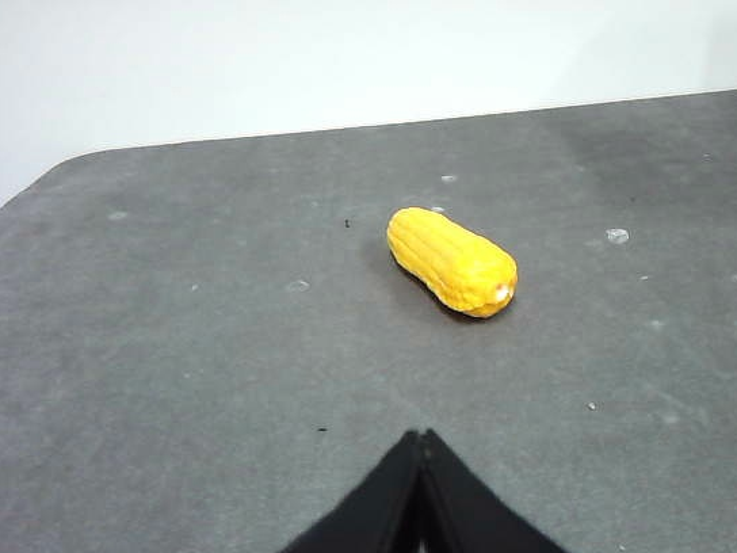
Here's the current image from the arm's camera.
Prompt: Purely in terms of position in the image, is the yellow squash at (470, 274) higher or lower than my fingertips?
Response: The yellow squash at (470, 274) is higher in the image.

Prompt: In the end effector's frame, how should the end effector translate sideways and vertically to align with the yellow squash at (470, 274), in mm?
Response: It's 28 millimetres to the right and 24 millimetres down in the gripper's frame.

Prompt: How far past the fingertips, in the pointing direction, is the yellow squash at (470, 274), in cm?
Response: That'd be 23 centimetres.

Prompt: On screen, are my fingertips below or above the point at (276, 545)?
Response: In the camera image, the fingertips are above the point at (276, 545).

